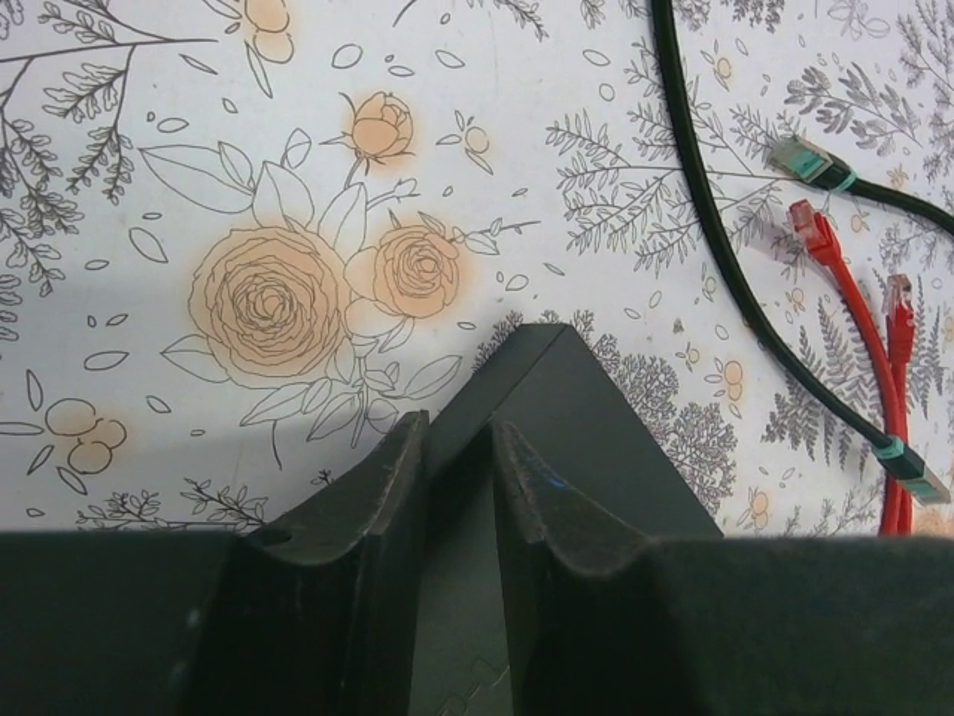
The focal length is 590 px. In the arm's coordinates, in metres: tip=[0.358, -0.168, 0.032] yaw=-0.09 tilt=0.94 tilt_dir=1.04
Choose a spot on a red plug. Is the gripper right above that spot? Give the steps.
Red plug: pixel (810, 223)
Going straight down, the gripper lands at: (456, 432)
Error right in the image ~ 0.163 m
Error up in the image ~ 0.070 m
Image right, in the arm's axes = (cos(yaw), sin(yaw)) = (cos(-0.09), sin(-0.09)) = (0.996, -0.090)
Image up, in the arm's axes = (-sin(yaw), cos(yaw)) = (0.090, 0.996)
Move = error right * image right + error up * image up = 0.163 * (0.996, -0.090) + 0.070 * (0.090, 0.996) = (0.169, 0.055) m
Target = tip + move = (0.358, -0.168) + (0.169, 0.055) = (0.527, -0.113) m
Length of the move = sqrt(0.169**2 + 0.055**2) = 0.178 m
Lined up (within 0.02 m)? 0.178 >= 0.02, so no
